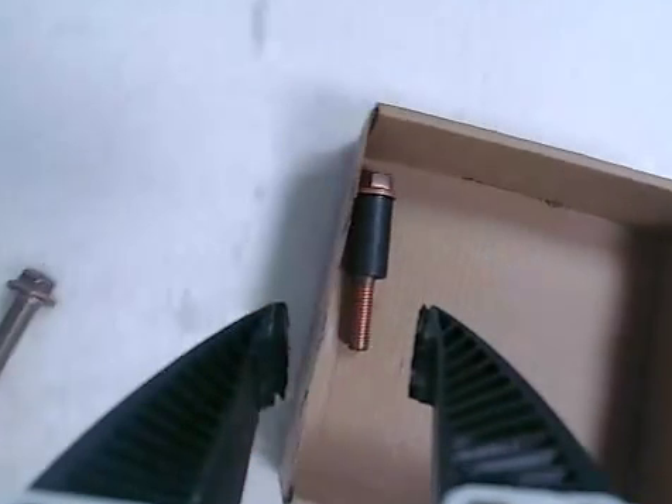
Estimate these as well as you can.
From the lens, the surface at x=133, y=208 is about 26.3 centimeters away.
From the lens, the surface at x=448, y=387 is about 10.6 centimeters away.
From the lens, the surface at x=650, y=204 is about 26.9 centimeters away.
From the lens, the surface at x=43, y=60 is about 26.4 centimeters away.
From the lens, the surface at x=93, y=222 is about 26.1 centimeters away.
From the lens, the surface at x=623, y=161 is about 29.7 centimeters away.
